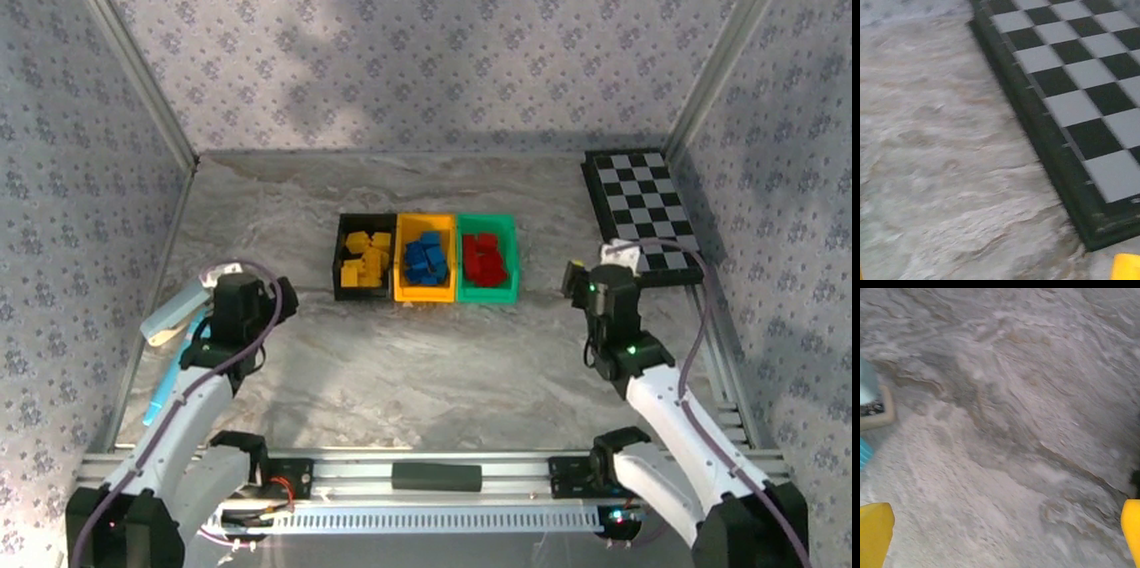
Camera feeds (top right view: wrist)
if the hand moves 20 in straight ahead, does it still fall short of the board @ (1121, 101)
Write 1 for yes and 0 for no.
0

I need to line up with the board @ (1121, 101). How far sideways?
Just about 5.2 in right.

